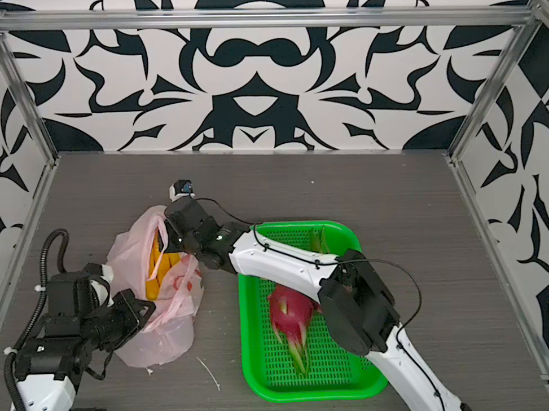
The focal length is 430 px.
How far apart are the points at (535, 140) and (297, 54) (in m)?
0.581
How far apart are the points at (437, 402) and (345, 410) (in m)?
0.217
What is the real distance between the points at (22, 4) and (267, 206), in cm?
73.4
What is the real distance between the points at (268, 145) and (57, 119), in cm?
60.4
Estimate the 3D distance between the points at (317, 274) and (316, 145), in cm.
73.7
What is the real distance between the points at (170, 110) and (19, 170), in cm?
42.6
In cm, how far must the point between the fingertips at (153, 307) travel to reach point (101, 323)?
14.7
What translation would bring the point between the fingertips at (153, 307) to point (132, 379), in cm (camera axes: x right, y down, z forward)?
-4.9, 15.5, 4.5
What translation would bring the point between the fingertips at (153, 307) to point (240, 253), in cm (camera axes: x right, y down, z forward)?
16.4, -11.8, -11.9
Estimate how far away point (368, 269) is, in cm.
61.4
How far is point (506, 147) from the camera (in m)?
1.068
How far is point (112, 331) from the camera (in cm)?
68.5
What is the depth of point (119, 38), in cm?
100.9
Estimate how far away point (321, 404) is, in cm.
80.2
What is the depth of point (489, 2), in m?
0.953
